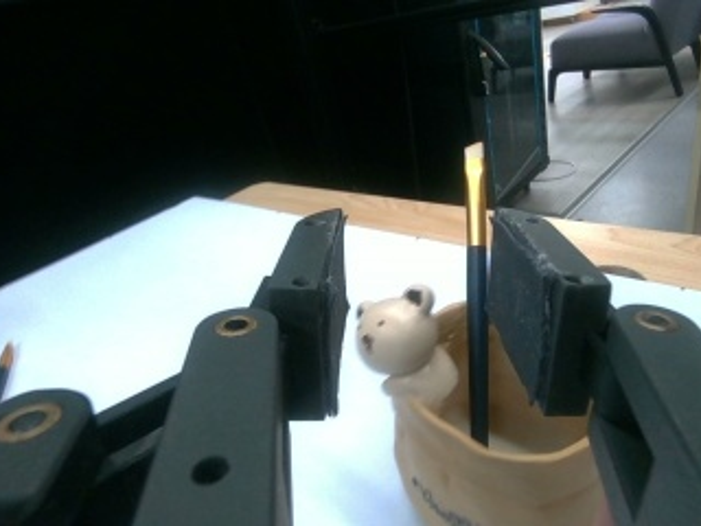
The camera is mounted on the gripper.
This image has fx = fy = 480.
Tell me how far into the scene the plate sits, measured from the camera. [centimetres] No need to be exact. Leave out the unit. No plate in this image
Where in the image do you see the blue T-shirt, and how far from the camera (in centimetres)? Can't see any blue T-shirt
Tell me the distance from the viewpoint to the tan bear cup. [centimetres] No need to be exact. Leave out the unit. 13
